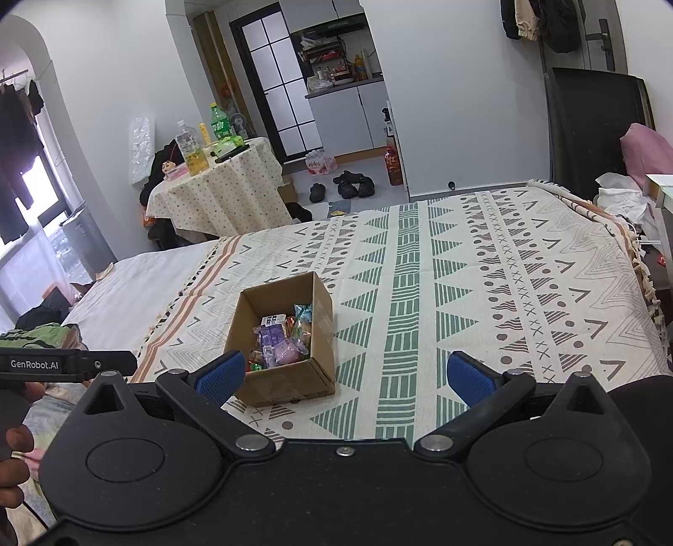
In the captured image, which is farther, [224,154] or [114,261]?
[114,261]

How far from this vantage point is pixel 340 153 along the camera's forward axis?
9.740 feet

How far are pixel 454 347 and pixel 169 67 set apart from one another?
2164mm

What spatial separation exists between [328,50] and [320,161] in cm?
128.0

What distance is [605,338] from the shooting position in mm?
351

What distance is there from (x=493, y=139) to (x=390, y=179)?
0.824 meters

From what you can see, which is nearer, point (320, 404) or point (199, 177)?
point (320, 404)

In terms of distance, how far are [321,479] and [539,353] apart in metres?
0.457

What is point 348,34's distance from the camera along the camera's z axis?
253.7 centimetres

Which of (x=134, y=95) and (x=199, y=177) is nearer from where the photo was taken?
(x=199, y=177)

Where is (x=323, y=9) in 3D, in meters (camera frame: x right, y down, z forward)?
(-0.200, -2.481, 2.108)

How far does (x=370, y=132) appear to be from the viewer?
108.86 inches

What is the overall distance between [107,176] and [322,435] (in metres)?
1.924

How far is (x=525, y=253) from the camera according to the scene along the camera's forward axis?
57.3 centimetres

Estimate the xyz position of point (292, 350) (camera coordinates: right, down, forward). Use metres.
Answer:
(-0.078, 0.109, 0.450)

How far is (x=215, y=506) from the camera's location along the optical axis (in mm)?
38

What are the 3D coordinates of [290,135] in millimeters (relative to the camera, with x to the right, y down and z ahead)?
(-639, -1654, 3390)

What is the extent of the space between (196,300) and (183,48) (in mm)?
1807

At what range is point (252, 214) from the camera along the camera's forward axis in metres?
1.229

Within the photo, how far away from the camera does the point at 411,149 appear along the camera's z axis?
1.748 metres

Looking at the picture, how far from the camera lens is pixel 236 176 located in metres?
1.101

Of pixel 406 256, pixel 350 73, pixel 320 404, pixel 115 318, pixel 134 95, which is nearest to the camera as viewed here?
pixel 320 404

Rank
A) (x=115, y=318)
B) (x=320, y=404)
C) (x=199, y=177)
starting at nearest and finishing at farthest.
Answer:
(x=320, y=404)
(x=115, y=318)
(x=199, y=177)
